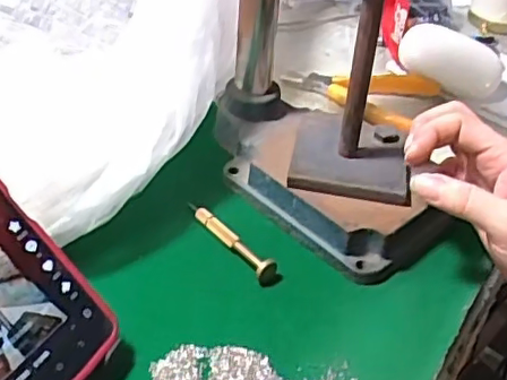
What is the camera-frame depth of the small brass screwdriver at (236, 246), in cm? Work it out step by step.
Edges: (192, 204), (272, 285)
True size across the view ≈ 7.7 cm
Size in pixels = √((272 - 192)² + (285 - 204)²) = 114 px
Focal length ≈ 670 px
Depth = focal length × true size / size in pixels = 670 × 7.7 / 114 = 45.3 cm
